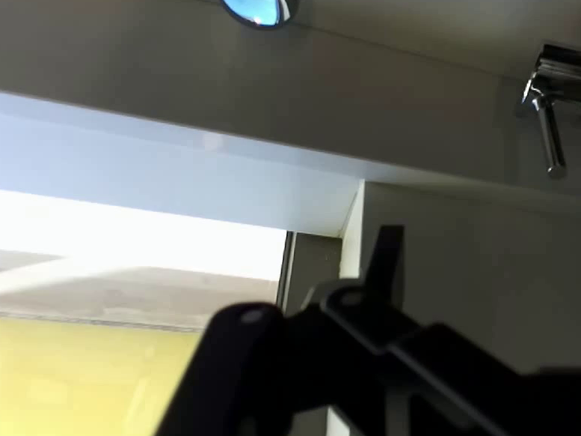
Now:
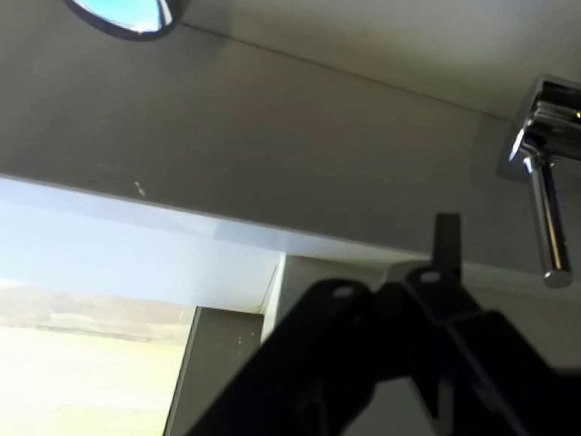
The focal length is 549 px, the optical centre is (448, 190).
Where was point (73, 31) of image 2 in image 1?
[208, 28]
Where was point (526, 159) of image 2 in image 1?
[534, 100]
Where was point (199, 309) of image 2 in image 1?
[293, 234]
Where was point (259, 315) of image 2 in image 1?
[338, 239]
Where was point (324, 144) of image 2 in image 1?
[385, 102]
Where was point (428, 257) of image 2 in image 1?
[465, 179]
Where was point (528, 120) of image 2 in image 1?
[533, 74]
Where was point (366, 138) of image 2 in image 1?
[414, 96]
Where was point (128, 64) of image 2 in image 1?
[247, 49]
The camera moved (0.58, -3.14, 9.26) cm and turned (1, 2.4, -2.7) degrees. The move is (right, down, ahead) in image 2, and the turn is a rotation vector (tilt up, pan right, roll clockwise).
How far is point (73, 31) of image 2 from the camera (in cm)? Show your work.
Same point in image 1: (208, 28)
Lens distortion: small
With the camera's turn undone = (208, 28) rotated by (-1, -2.4, 2.7) degrees = (189, 24)
Disparity in x = 189 - 73 = 116 px
Pixels from centre = 189 - 448 = -259 px
Depth = (focal length × move right - pixels from centre × move ahead) / disparity = (549 × 0.58 - (-259) × 9.26) / 116 = (318.42 - (-2398.34)) / 116 = 2716.76 / 116 = 23.4 cm
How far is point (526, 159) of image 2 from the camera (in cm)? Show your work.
Same point in image 1: (534, 100)
Lens distortion: small
With the camera's turn undone = (534, 100) rotated by (-1, -2.4, 2.7) degrees = (514, 114)
Disparity in y = 114 - 159 = -45 px
Pixels from centre = 114 - 190 = -76 px
Depth = (focal length × move down - pixels from centre × move ahead) / disparity = (549 × (-3.14) - (-76) × 9.26) / (-45) = (-1723.86 - (-703.76)) / (-45) = -1020.1 / (-45) = 22.7 cm
